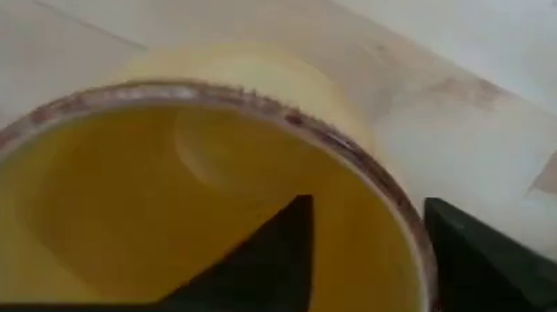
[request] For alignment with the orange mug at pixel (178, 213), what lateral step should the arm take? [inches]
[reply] 2.3 to the left
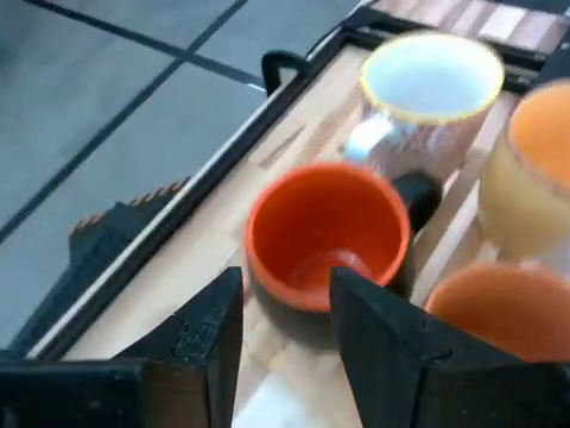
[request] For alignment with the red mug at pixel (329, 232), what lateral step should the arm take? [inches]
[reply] 1.5 to the right
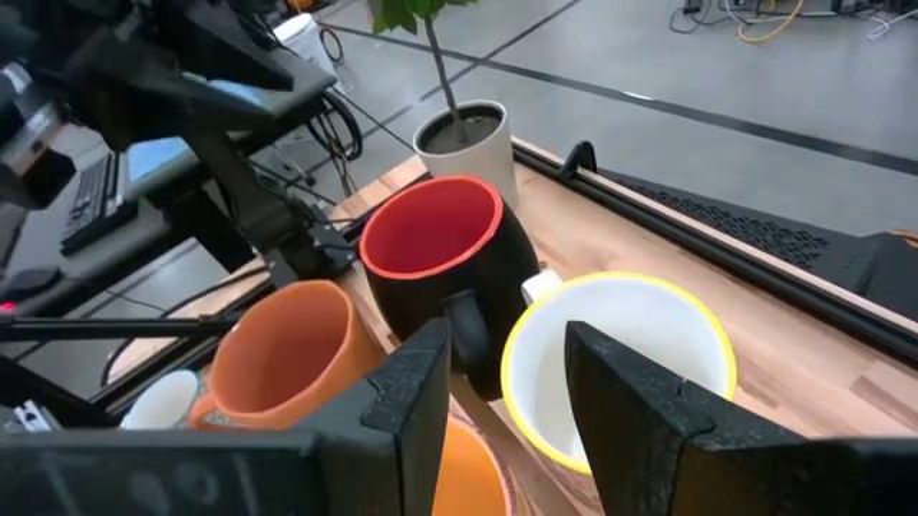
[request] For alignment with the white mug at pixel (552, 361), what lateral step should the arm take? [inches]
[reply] 1.2 to the right
